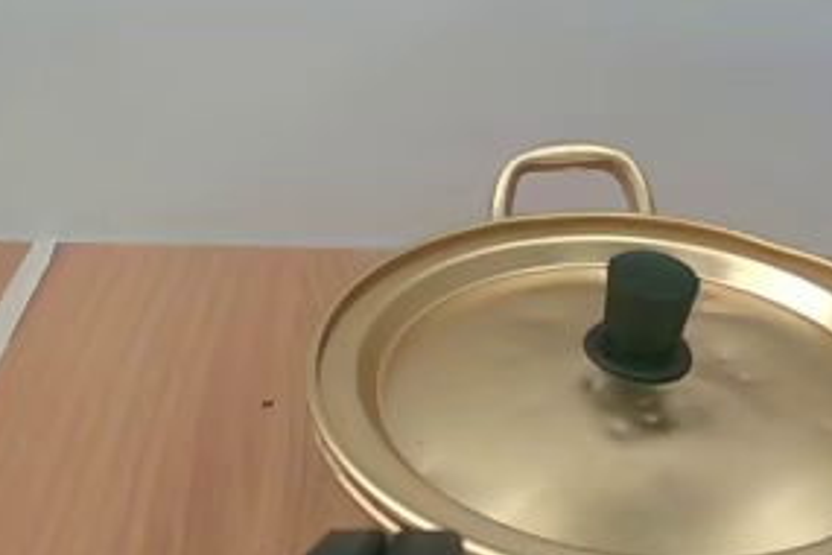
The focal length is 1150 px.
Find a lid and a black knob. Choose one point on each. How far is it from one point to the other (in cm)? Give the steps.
Lid: at (716, 401), depth ≈ 27.7 cm
Black knob: at (652, 287), depth ≈ 27.5 cm
Difference in the image plane ≈ 3.2 cm
Depth difference = 27.7 − 27.5 = 0.2 cm
Total distance = √(difference in the image plane² + depth difference²) = √(3.2² + 0.2²) = 3.2 cm
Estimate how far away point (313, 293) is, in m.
0.462
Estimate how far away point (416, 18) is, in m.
0.445
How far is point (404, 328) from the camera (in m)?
0.314
